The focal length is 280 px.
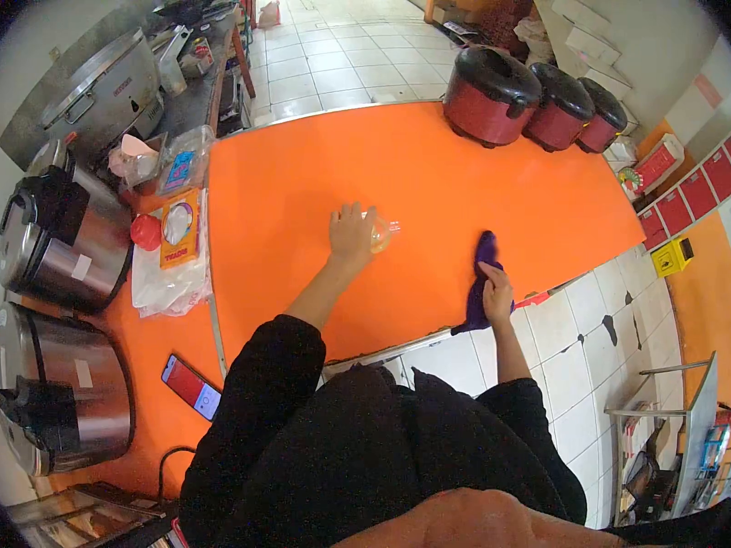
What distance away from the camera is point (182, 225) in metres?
0.57

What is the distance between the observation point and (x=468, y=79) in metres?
0.59

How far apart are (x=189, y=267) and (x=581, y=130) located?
135.7 centimetres

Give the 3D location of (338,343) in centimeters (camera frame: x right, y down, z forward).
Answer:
(-5.3, 13.8, 54.4)

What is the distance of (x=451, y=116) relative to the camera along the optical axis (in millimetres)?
717

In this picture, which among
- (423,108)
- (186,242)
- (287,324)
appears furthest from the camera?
(423,108)

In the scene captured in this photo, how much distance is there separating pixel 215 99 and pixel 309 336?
3.301ft

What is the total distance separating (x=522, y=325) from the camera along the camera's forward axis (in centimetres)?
149.4

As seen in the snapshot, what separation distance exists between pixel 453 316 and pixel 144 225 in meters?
0.79

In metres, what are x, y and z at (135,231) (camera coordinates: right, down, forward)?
(-0.589, -0.109, 0.534)

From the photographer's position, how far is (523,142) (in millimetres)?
777

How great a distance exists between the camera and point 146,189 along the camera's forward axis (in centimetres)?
56.0

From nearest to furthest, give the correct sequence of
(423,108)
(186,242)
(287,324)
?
(287,324) < (186,242) < (423,108)

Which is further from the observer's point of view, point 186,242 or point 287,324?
point 186,242

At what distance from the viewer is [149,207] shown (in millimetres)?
568

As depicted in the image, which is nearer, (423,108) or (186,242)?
(186,242)

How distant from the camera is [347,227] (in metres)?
0.48

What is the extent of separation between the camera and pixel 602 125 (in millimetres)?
735

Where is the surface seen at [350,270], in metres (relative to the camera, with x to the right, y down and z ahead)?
(-0.025, -0.005, 0.468)

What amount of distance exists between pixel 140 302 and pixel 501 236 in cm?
111.0

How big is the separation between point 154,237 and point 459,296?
76.0 cm

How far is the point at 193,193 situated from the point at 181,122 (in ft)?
1.34
